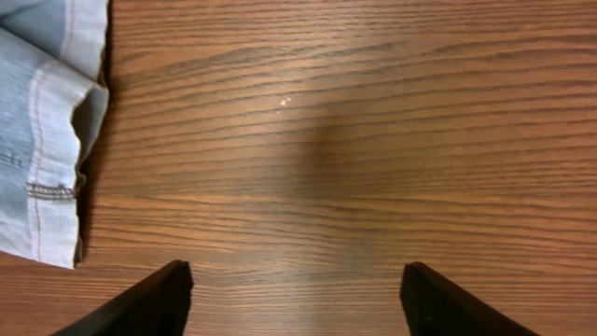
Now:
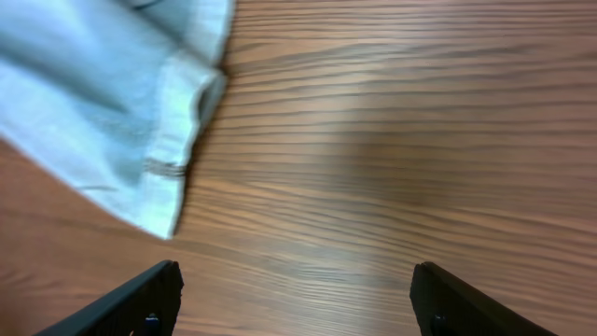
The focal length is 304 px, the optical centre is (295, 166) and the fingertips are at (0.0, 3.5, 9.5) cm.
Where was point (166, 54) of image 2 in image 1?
[33, 68]
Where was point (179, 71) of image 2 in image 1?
[51, 85]
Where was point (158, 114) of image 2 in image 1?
[34, 133]
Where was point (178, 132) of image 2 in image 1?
[61, 151]
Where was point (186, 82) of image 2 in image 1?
[61, 97]
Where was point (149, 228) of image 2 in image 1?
[48, 259]
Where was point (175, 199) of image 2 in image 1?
[74, 223]
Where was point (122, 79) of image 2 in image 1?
out of view
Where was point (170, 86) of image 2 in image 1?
[43, 102]
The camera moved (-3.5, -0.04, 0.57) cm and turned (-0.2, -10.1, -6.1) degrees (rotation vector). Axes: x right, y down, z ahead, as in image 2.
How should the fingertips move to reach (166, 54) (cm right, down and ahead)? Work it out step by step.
In image 1: (33, 68)
Lens distortion: small
Corrected for the turn = (33, 68) rotated by (0.2, 10.1, 6.1) degrees = (124, 57)
Parallax in x = 124 - 166 = -42 px
Pixels from centre = 124 - 295 = -171 px
Depth = (focal length * move right - pixels from centre * move ahead) / parallax = (304 * (-3.5) - (-171) * 0.57) / (-42) = (-1064 - (-97.47)) / (-42) = -966.53 / (-42) = 23.0 cm
Right of the camera = (x - centre x) * depth / focal length = (166 - 295) * 23.0 / 304 = -9.8 cm
Down from the camera = (y - centre y) * depth / focal length = (54 - 166) * 23.0 / 304 = -8.5 cm
From the fingertips = (right, down, depth) - fingertips = (-9.8, -8.5, 23.0) - (0.0, 3.5, 9.5) = (-9.8, -12.0, 13.5) cm
Between the fingers? no
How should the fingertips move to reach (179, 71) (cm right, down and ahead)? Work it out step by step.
In image 1: (51, 85)
Lens distortion: small
Corrected for the turn = (51, 85) rotated by (0.2, 10.1, 6.1) degrees = (137, 73)
Parallax in x = 137 - 179 = -42 px
Pixels from centre = 137 - 295 = -158 px
Depth = (focal length * move right - pixels from centre * move ahead) / parallax = (304 * (-3.5) - (-158) * 0.57) / (-42) = (-1064 - (-90.06)) / (-42) = -973.94 / (-42) = 23.2 cm
Right of the camera = (x - centre x) * depth / focal length = (179 - 295) * 23.2 / 304 = -8.9 cm
Down from the camera = (y - centre y) * depth / focal length = (71 - 166) * 23.2 / 304 = -7.2 cm
From the fingertips = (right, down, depth) - fingertips = (-8.9, -7.2, 23.2) - (0.0, 3.5, 9.5) = (-8.9, -10.7, 13.7) cm
Between the fingers? no
